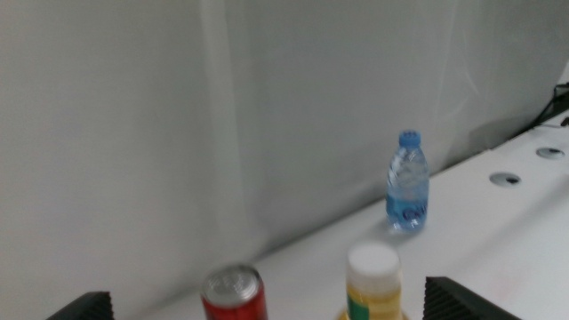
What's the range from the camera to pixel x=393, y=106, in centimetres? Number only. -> 66.0
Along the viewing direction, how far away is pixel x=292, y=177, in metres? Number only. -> 0.586
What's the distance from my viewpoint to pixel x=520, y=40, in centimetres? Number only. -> 81.9
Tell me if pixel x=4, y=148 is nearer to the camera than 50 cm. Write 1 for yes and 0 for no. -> 1
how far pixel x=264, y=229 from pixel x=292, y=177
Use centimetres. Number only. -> 8.8
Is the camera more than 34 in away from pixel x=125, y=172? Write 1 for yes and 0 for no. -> 0
